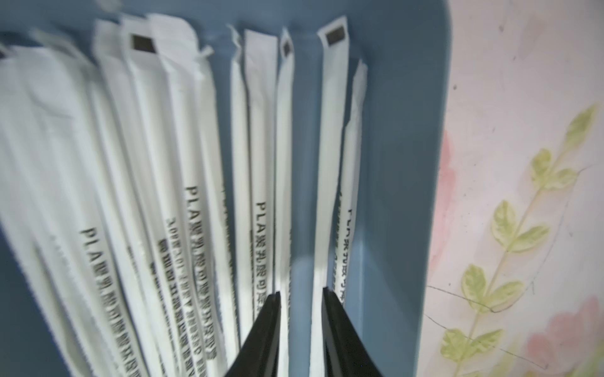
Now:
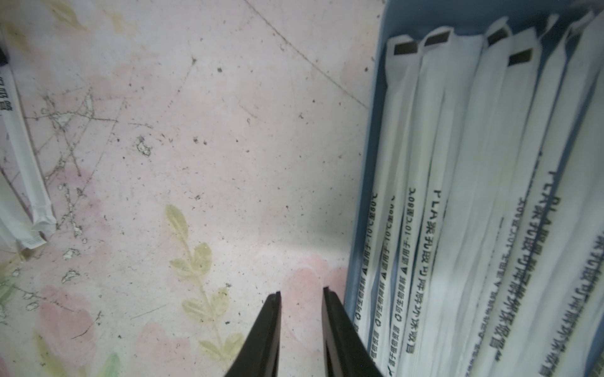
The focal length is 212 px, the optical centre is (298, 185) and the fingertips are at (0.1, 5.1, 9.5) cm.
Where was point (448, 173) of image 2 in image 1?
[93, 208]
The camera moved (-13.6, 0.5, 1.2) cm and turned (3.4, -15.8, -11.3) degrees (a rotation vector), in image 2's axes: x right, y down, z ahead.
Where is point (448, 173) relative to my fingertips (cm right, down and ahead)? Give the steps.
Match in image 1: (93, 208)
Lens distortion: small
Corrected for the turn = (93, 208) rotated by (-3.4, 15.8, 11.3) degrees = (182, 187)
Shift in x = 182 − 448 = -266 px
Pixels from centre = 182 − 298 = -116 px
Depth = (focal length × move right − pixels from centre × move ahead) / shift = (212 × (-13.6) − (-116) × 1.2) / (-266) = (-2883.2 − (-139.2)) / (-266) = -2744 / (-266) = 10.3 cm
Right of the camera = (x − centre x) × depth / focal length = (448 − 298) × 10.3 / 212 = 7.3 cm
Down from the camera = (y − centre y) × depth / focal length = (173 − 185) × 10.3 / 212 = -0.6 cm
From the fingertips = (right, down, depth) − fingertips = (7.3, -0.6, 10.3) − (0.1, 5.1, 9.5) = (7.2, -5.7, 0.8) cm
If I closed now, would that point be between the fingertips? no
